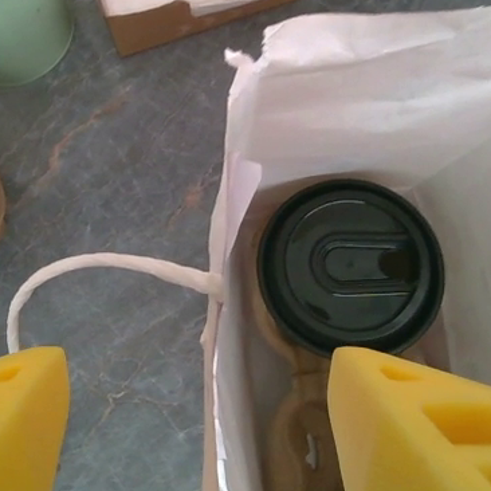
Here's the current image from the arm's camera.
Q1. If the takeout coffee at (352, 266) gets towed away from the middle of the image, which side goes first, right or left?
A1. right

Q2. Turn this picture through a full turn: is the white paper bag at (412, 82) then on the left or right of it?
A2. right

